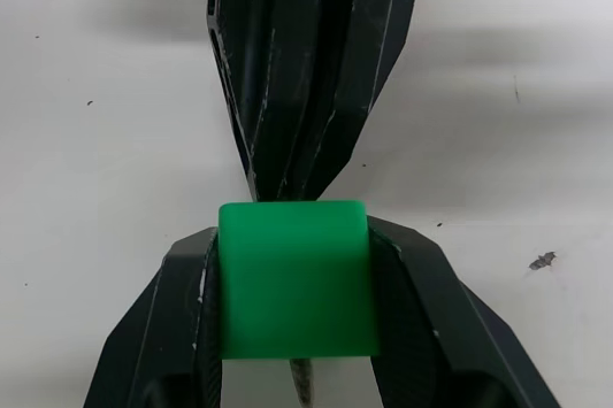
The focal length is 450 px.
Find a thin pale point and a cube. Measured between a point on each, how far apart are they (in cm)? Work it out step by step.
Thin pale point: pixel (301, 378), depth ≈ 8.6 cm
Cube: pixel (297, 276), depth ≈ 7.9 cm
Offset in the image plane ≈ 2.1 cm
Depth offset = 8.6 - 7.9 = 0.7 cm
Total distance = √(offset in the image plane² + depth offset²) = √(2.1² + 0.7²) = 2.2 cm
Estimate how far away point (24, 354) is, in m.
0.101
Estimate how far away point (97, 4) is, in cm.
13.5
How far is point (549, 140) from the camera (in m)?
0.117
